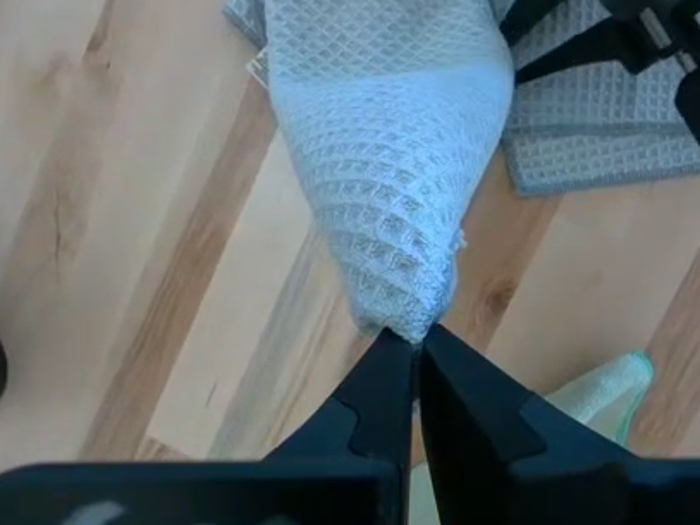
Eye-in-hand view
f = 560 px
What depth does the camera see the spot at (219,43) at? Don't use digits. Thirteen inches.
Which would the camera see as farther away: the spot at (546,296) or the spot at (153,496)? The spot at (546,296).
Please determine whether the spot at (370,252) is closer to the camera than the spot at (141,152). Yes.
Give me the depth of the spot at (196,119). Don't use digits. Fourteen inches.
